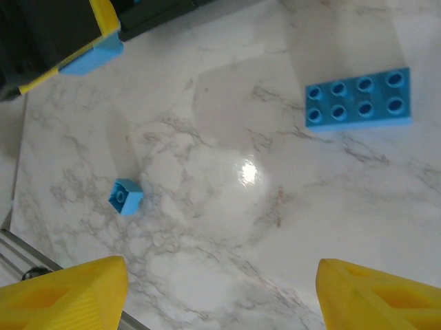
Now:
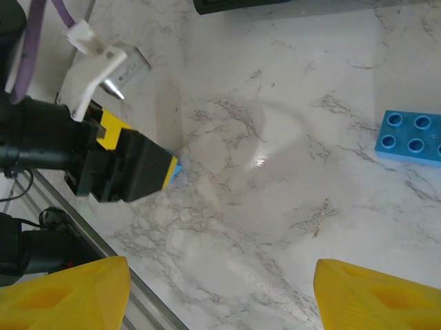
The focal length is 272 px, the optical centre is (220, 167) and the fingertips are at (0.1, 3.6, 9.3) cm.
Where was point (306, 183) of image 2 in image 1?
[257, 176]
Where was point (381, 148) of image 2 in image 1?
[310, 123]
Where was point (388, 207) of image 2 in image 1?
[335, 178]
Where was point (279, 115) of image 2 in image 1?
[218, 117]
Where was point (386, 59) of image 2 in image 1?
[297, 39]
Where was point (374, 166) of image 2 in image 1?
[313, 142]
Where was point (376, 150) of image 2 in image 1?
[307, 127]
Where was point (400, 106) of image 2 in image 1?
[318, 79]
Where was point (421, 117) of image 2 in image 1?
[336, 85]
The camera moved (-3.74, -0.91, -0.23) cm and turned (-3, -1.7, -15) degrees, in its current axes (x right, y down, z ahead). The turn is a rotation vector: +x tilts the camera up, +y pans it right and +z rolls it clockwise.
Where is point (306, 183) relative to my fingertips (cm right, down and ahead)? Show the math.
Same point in image 1: (257, 176)
Lens distortion: small
Without the rotation = (257, 176) rotated by (3, 1.7, 15) degrees = (263, 172)
Parallax in x = 263 − 306 = -43 px
Pixels from centre = 263 − 220 = 43 px
Depth = (focal length × move right − pixels from centre × move ahead) / parallax = (272 × (-3.74) − 43 × (-0.23)) / (-43) = (-1017.28 − (-9.89)) / (-43) = -1007.39 / (-43) = 23.4 cm
Right of the camera = (x − centre x) × depth / focal length = (306 − 220) × 23.4 / 272 = 7.4 cm
Down from the camera = (y − centre y) × depth / focal length = (183 − 167) × 23.4 / 272 = 1.4 cm
Offset = (right, down, depth) − fingertips = (7.4, 1.4, 23.4) − (0.1, 3.6, 9.3) = (7.3, -2.2, 14.1) cm
Between the fingers? no
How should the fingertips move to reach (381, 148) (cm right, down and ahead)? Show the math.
Same point in image 1: (310, 123)
Lens distortion: small
Without the rotation = (310, 123) rotated by (3, 1.7, 15) degrees = (330, 134)
Parallax in x = 330 − 381 = -51 px
Pixels from centre = 330 − 220 = 110 px
Depth = (focal length × move right − pixels from centre × move ahead) / parallax = (272 × (-3.74) − 110 × (-0.23)) / (-51) = (-1017.28 − (-25.3)) / (-51) = -991.98 / (-51) = 19.5 cm
Right of the camera ≈ 11.7 cm
Down from the camera ≈ -1.3 cm
Offset = (right, down, depth) − fingertips = (11.7, -1.3, 19.5) − (0.1, 3.6, 9.3) = (11.6, -4.9, 10.2) cm
Between the fingers? no
